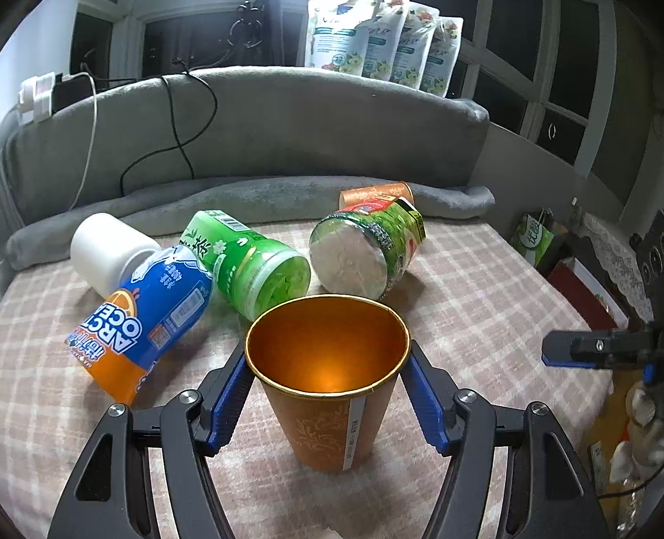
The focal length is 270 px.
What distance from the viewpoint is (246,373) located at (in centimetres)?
9.9

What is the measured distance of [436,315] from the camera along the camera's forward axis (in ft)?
0.808

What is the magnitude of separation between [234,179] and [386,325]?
276mm

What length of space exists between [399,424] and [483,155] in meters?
0.489

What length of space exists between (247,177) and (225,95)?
0.114 meters

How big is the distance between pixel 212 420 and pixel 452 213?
1.393ft

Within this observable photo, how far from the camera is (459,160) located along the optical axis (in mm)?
414

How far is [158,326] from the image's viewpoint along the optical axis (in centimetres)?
14.3

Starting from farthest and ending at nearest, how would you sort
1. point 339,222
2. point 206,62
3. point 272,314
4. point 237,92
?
point 206,62 → point 237,92 → point 339,222 → point 272,314

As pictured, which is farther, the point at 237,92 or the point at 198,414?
the point at 237,92

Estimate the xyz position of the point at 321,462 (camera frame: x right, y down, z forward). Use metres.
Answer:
(-0.005, 0.104, 0.116)

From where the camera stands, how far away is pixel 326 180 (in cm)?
33.4

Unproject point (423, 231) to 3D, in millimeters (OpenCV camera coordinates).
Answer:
(94, -39, 259)

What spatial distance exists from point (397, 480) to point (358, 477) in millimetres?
26

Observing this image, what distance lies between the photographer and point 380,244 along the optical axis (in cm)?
19.2

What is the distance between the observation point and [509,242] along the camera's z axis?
0.640 meters

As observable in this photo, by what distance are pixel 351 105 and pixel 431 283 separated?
248 mm

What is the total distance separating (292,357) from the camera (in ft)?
0.445

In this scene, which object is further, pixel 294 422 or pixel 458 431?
pixel 294 422

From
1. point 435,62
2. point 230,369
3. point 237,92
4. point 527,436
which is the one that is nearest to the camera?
point 527,436

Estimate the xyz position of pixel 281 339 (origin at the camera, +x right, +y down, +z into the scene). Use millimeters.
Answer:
(-26, 35, 130)

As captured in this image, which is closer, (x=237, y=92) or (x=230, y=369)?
(x=230, y=369)

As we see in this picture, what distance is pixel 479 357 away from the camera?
0.679 ft
